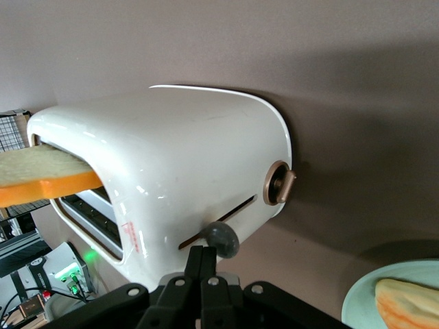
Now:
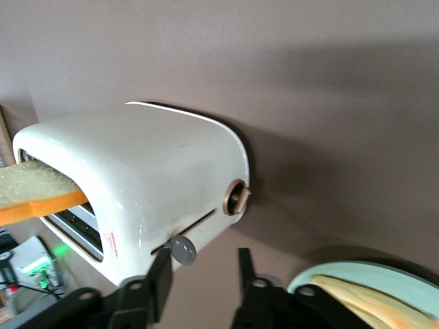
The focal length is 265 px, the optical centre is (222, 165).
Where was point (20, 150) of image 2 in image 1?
[34, 135]
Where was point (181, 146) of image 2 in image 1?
[212, 119]
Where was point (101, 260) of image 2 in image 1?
[120, 259]
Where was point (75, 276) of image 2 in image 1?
[104, 282]
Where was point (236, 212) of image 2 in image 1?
[279, 201]
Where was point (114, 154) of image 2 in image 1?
[132, 127]
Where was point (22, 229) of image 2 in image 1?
[55, 236]
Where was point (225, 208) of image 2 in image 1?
[266, 195]
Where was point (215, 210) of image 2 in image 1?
[255, 197]
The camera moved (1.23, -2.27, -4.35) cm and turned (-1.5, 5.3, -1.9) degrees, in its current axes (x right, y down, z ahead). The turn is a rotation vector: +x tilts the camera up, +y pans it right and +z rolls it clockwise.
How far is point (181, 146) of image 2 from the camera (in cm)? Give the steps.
Same point in image 1: (212, 119)
Lens distortion: small
Without the rotation = (212, 119) rotated by (1.5, -5.3, 1.9) degrees = (189, 111)
Disparity in y = 111 - 146 = -35 px
Pixels from centre = 111 - 165 = -54 px
Depth = (focal length * move down - pixels from centre * move ahead) / disparity = (265 * (-2.27) - (-54) * (-4.35)) / (-35) = (-601.55 - 234.9) / (-35) = -836.45 / (-35) = 23.9 cm
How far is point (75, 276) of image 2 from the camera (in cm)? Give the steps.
Same point in image 1: (104, 282)
Lens distortion: small
Without the rotation = (104, 282) rotated by (1.5, -5.3, 1.9) degrees = (71, 275)
Disparity in x = 71 - 75 = -4 px, too small to triangulate
Depth: about 90.3 cm
